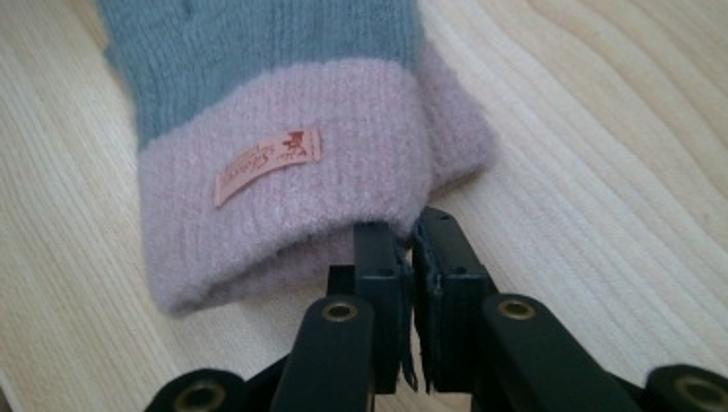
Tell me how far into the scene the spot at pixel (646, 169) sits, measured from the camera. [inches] Around 5.8in.
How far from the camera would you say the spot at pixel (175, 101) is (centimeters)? The spot at pixel (175, 101) sits about 14.5cm away.
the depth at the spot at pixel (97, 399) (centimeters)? Close to 13.2cm.
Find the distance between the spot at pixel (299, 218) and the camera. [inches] The camera is 4.3in from the spot at pixel (299, 218).
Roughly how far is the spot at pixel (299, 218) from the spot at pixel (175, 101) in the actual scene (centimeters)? Estimated: 7.1cm.
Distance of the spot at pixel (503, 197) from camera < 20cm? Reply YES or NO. YES.
